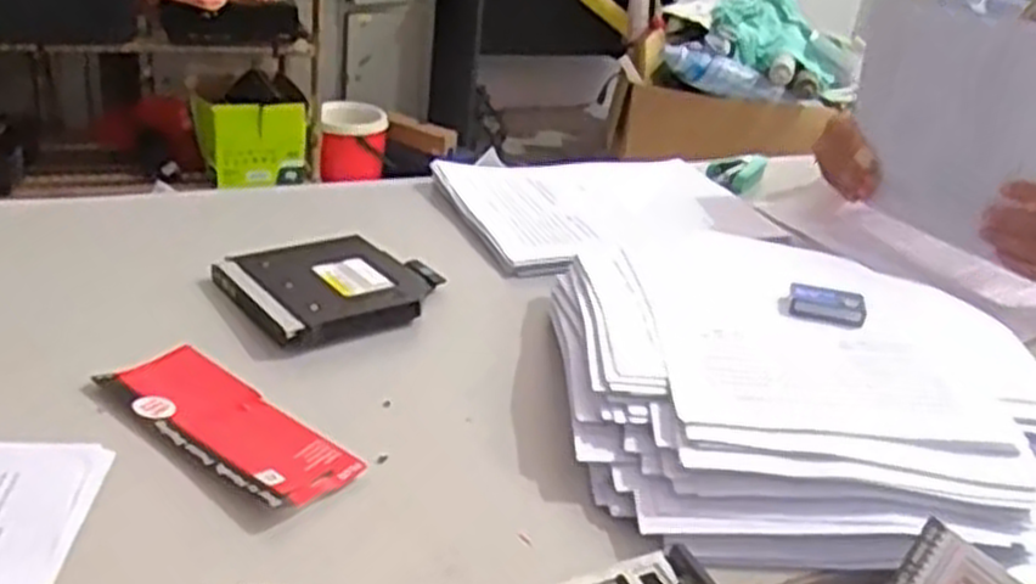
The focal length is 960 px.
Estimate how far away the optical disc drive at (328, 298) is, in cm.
74.4
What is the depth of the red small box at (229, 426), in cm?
58.4
